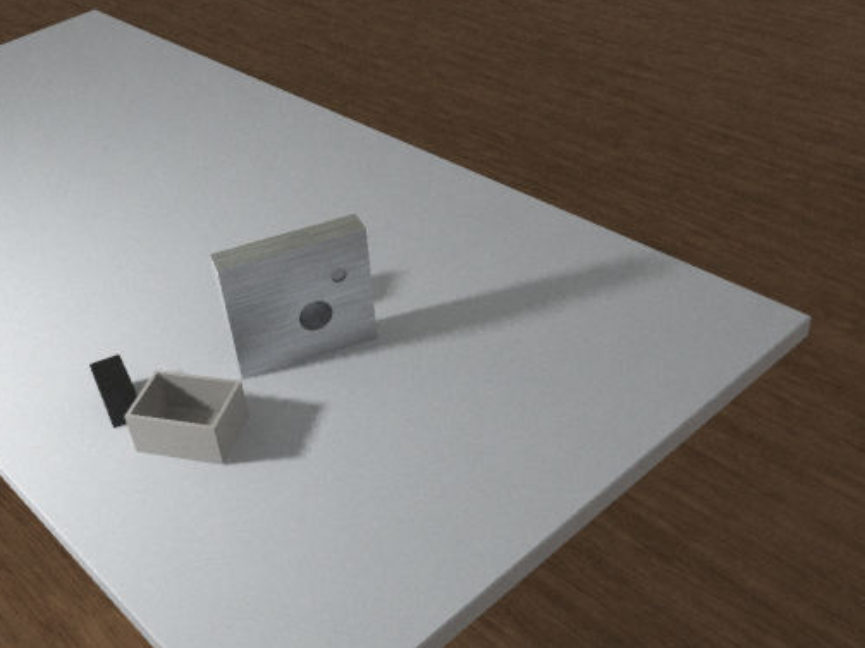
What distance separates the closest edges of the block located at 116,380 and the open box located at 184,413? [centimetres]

1.6 cm

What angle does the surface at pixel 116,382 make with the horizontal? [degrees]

1°

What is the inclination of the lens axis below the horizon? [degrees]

38°

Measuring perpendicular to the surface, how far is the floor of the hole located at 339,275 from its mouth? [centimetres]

0.5 cm

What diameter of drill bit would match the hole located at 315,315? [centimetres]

3.9 cm

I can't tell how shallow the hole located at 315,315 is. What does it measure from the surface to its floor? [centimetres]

2.2 cm

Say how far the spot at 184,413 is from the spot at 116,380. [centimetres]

8.1 cm

